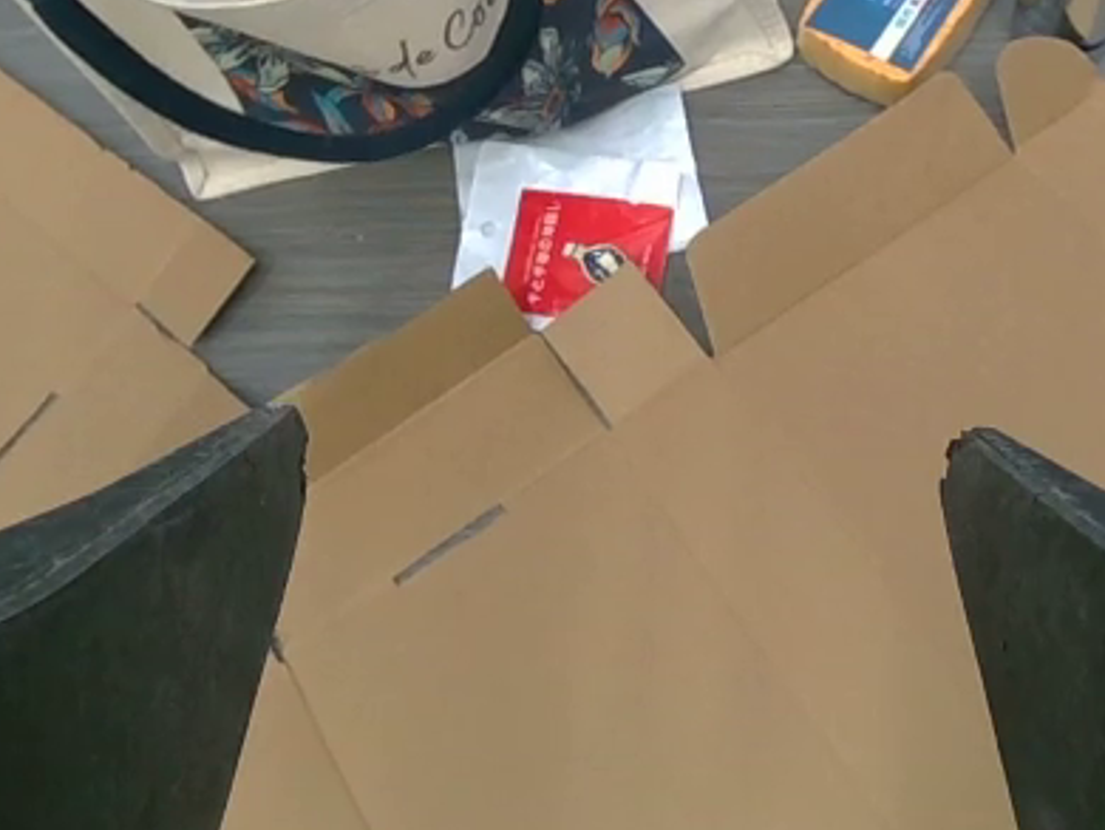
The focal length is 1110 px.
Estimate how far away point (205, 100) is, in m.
0.430
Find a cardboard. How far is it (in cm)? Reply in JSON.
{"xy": [624, 715], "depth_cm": 46.7}
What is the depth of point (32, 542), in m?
0.097
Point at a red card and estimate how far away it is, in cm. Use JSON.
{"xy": [573, 239], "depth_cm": 55.4}
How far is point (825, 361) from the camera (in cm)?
51.2
